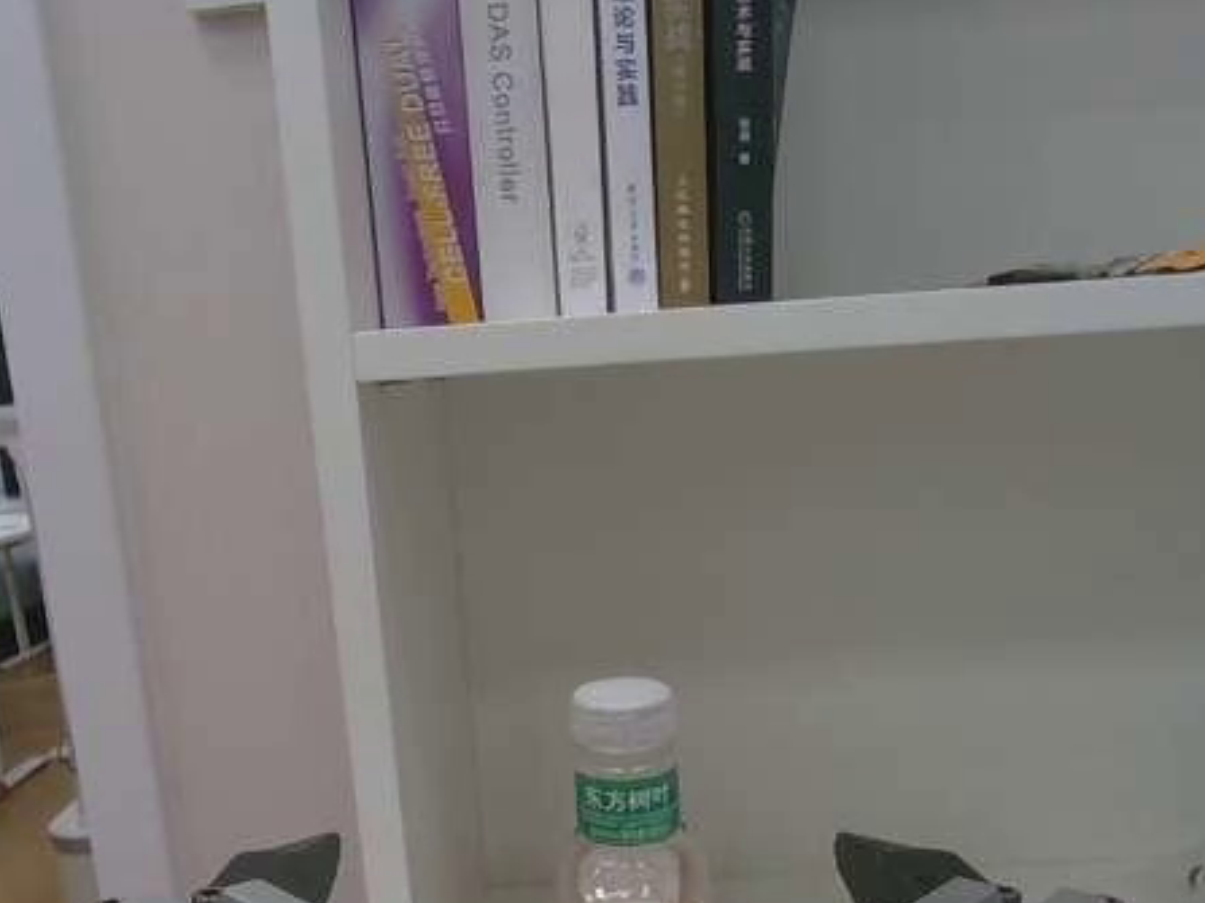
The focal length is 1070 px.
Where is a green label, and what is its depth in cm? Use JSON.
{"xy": [624, 810], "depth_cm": 40.8}
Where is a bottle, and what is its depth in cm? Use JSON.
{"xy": [634, 872], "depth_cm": 41.1}
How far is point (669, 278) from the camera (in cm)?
42.7
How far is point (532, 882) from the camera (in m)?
0.692
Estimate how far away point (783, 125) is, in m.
0.584
